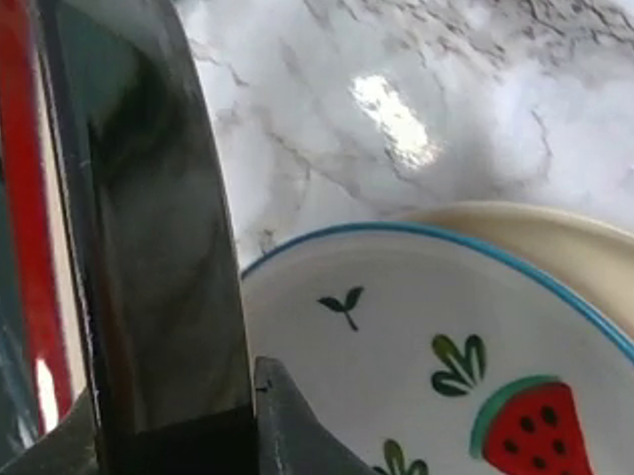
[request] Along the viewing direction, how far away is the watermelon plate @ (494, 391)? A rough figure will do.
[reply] The depth is 8 in.
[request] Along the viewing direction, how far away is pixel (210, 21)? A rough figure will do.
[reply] The depth is 15 in.
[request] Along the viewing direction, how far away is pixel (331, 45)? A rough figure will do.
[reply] The depth is 13 in.
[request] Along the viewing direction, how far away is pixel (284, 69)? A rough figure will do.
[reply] The depth is 13 in.
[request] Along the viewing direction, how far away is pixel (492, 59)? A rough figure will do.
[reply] The depth is 11 in.
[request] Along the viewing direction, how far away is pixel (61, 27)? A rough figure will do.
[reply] The depth is 4 in.
